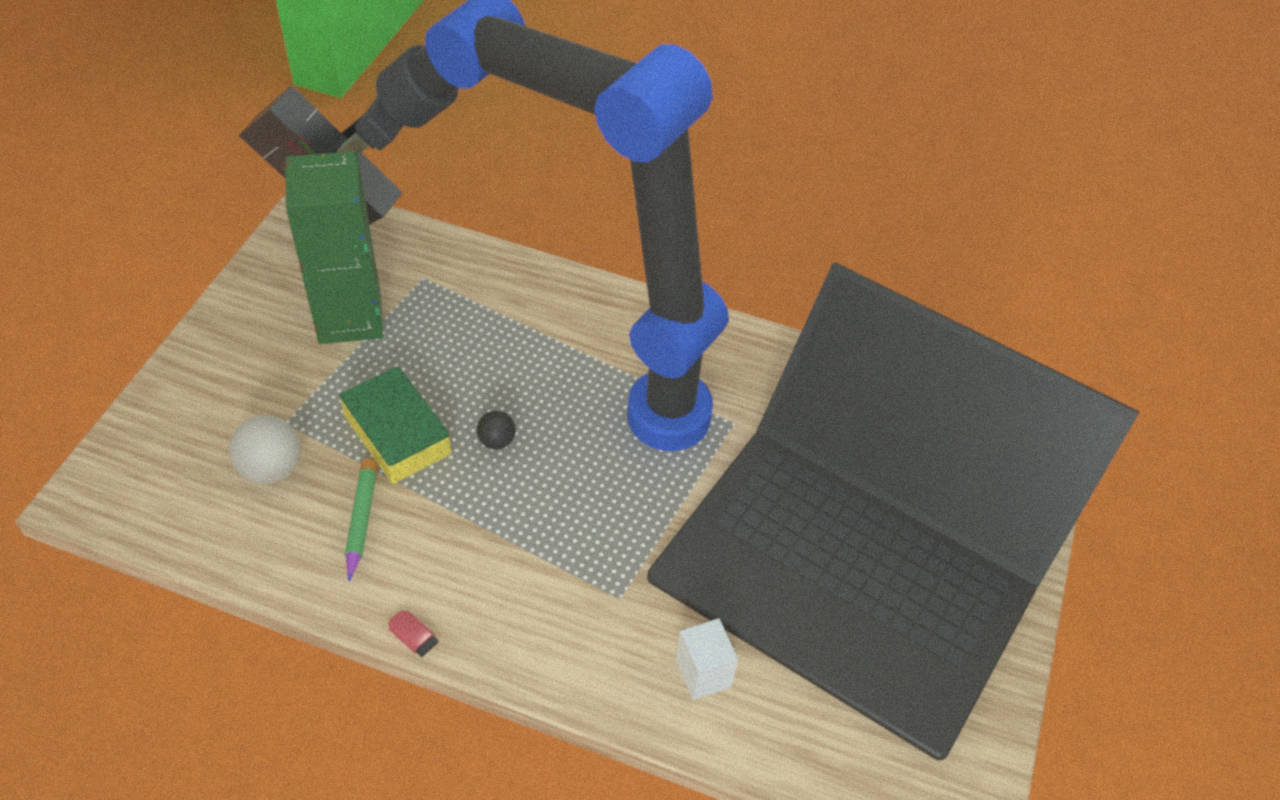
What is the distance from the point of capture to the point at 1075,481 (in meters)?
1.132

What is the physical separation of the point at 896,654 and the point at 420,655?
43.1 cm

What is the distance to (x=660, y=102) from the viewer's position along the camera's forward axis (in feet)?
3.116

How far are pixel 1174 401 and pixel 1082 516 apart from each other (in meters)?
0.343

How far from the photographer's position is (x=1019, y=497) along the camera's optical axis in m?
1.157

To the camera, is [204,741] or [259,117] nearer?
[259,117]

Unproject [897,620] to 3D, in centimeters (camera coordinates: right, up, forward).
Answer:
(23.9, -20.4, 113.4)

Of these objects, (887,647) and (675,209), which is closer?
(675,209)

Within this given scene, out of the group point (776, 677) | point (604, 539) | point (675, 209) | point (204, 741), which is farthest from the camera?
point (204, 741)

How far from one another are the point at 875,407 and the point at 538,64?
0.459 metres

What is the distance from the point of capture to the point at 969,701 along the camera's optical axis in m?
1.088

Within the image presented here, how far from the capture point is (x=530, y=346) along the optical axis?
52.42 inches

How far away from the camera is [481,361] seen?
1.315 m

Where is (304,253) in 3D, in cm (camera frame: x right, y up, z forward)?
(-33.2, 14.5, 121.0)

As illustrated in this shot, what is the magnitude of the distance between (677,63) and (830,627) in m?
0.522

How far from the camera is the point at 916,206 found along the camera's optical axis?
252.3cm

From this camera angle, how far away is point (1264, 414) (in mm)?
2227

